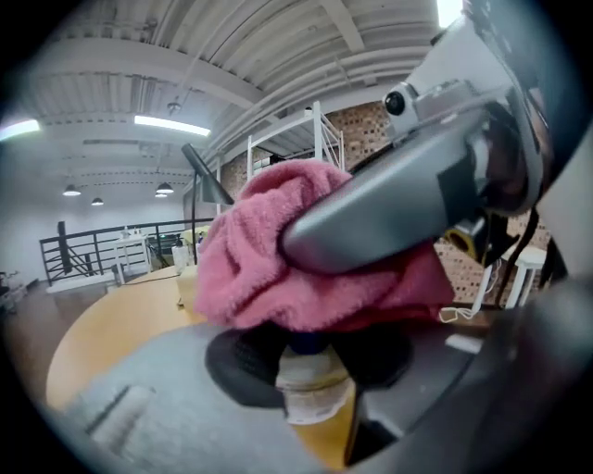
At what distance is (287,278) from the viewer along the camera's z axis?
0.062 m

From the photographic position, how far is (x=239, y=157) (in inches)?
105.00

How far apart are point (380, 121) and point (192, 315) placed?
2.081 m

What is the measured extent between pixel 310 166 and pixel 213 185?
0.501 meters

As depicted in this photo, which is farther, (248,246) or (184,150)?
(184,150)

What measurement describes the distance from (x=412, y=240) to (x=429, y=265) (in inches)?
0.76

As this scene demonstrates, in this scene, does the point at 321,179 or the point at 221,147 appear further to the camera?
the point at 221,147

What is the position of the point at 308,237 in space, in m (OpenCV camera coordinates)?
(0.002, 0.001, 0.054)

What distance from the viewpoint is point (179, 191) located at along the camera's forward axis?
12.845ft

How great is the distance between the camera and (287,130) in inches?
47.23

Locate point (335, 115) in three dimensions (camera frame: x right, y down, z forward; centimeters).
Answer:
(42.7, -155.4, 145.7)

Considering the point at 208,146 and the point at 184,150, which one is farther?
the point at 208,146

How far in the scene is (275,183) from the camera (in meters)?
0.073

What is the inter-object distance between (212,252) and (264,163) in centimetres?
162.0

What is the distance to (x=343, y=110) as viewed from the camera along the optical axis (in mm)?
1394

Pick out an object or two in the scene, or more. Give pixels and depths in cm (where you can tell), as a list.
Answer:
- pink cloth (277, 259): 6.2 cm
- soap dispenser (310, 390)

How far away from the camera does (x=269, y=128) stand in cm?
210.5

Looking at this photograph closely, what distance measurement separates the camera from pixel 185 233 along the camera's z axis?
2.041 meters
